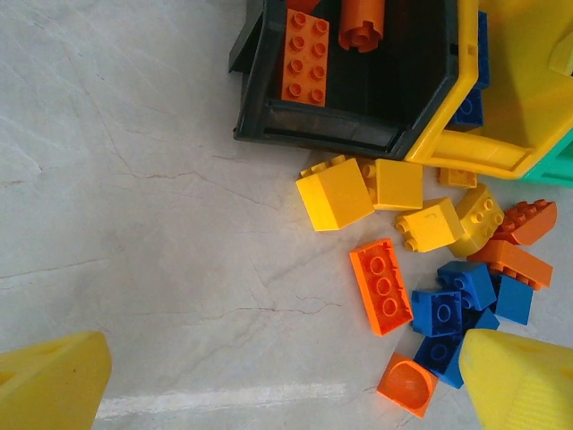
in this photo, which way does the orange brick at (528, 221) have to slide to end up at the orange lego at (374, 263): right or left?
Left
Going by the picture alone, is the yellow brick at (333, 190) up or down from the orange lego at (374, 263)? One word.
Up
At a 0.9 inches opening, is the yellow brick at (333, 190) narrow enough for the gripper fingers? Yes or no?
No
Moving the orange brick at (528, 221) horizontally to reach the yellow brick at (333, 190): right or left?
Left
